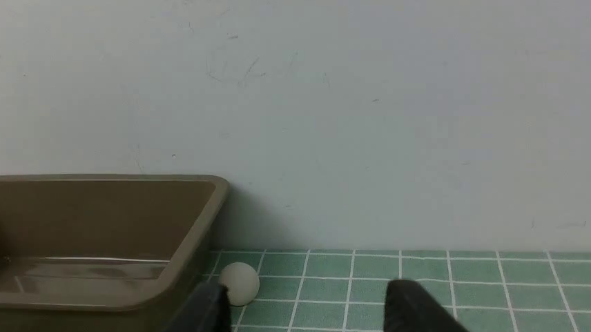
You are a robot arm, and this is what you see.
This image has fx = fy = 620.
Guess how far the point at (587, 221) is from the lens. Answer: around 25.2 in
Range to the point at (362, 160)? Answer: around 25.3 in
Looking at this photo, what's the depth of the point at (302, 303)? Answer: around 23.8 in
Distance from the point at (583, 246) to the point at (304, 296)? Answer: around 11.5 in
